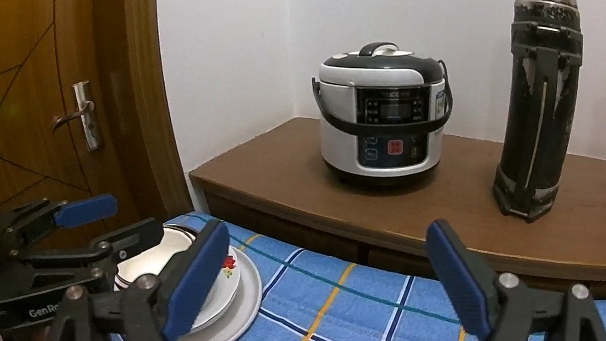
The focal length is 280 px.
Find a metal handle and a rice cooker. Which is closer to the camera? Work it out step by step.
Metal handle: pixel (87, 113), depth ≈ 45.4 cm
Rice cooker: pixel (383, 101), depth ≈ 36.9 cm
Compare the depths: 36.9 < 45.4
Closer to the camera: rice cooker
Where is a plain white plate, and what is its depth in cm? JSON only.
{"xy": [233, 323], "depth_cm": 26.4}
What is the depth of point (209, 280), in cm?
8.8
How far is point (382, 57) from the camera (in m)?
0.378
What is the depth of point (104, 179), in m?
0.512
